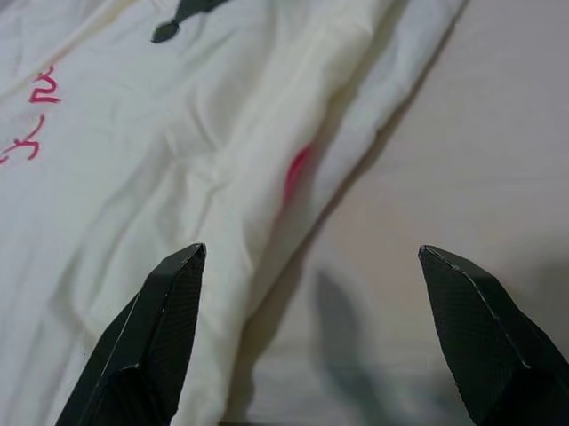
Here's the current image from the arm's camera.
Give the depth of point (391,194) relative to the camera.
Approximately 17.2 cm

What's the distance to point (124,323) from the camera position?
Approximately 7.3 cm

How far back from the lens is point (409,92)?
Approximately 18.4 cm

